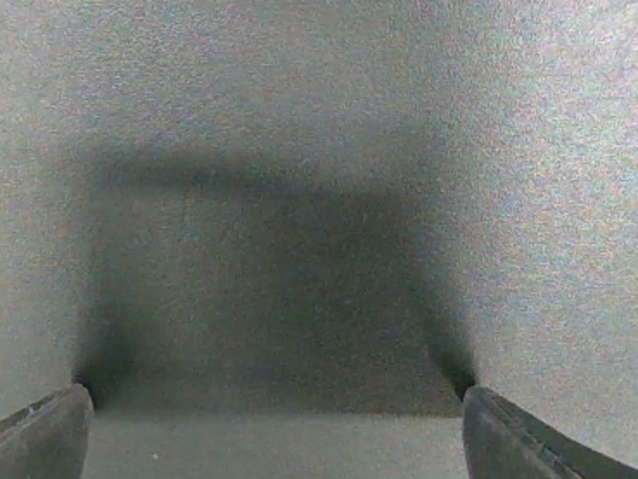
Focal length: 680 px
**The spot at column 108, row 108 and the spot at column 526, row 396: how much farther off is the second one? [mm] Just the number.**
30

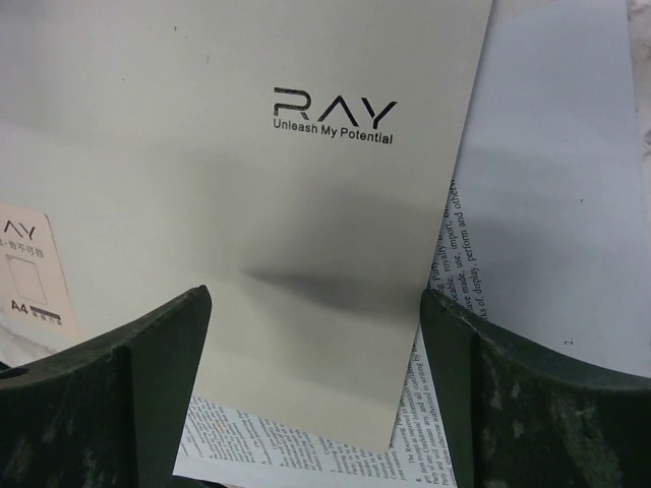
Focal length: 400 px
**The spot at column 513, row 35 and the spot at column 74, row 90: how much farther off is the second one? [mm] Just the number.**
62

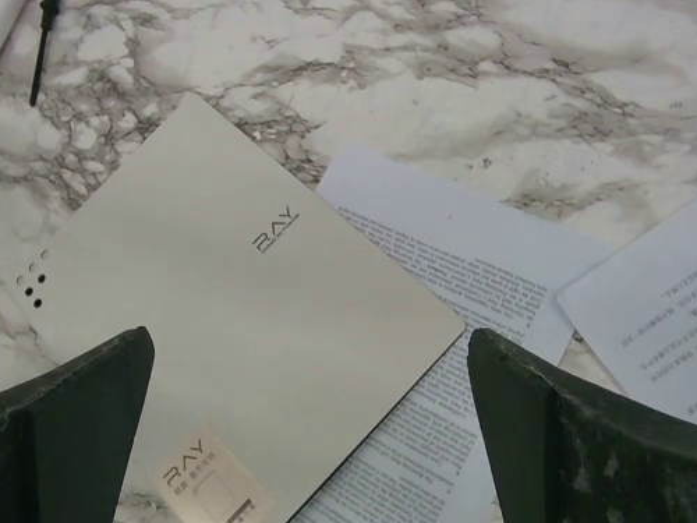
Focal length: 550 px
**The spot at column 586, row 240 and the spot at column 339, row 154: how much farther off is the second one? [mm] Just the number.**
59

